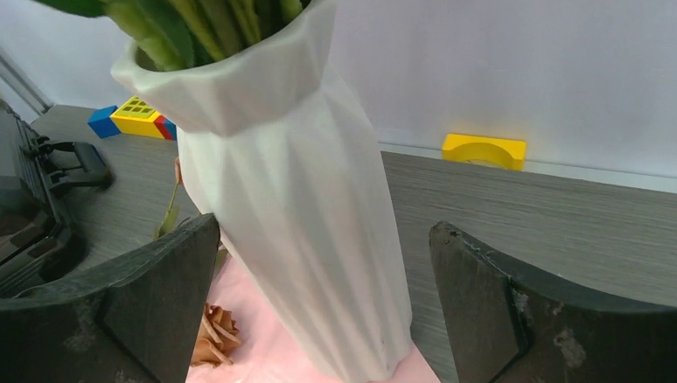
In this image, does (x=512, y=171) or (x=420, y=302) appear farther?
(x=512, y=171)

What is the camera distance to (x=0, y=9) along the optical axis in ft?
1.864

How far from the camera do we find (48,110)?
741mm

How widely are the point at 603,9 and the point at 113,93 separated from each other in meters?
0.665

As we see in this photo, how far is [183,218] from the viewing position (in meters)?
0.409

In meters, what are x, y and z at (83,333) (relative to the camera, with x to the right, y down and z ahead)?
(-0.047, 0.026, 0.068)

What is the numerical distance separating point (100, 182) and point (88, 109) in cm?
27.1

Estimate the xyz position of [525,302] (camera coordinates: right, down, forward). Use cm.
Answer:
(3.9, 2.3, 8.0)

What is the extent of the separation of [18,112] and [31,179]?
18.07 inches

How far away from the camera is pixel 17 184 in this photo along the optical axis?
355mm

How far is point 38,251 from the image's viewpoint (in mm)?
362

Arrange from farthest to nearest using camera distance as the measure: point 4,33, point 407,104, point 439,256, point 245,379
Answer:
point 4,33
point 407,104
point 245,379
point 439,256

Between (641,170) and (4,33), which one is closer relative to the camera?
(641,170)

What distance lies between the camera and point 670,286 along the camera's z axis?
0.846 ft

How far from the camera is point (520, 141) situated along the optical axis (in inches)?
14.24

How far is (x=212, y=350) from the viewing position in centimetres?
26.7

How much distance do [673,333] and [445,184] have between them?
1.047 ft

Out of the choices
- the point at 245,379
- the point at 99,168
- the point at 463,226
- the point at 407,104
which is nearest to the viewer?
the point at 245,379

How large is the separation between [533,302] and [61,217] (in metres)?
0.459

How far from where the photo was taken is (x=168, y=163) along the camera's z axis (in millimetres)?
487

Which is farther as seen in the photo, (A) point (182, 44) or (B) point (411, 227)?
(B) point (411, 227)

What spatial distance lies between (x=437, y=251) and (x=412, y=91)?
26.5cm

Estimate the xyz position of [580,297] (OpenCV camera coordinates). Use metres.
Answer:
(0.048, 0.021, 0.075)
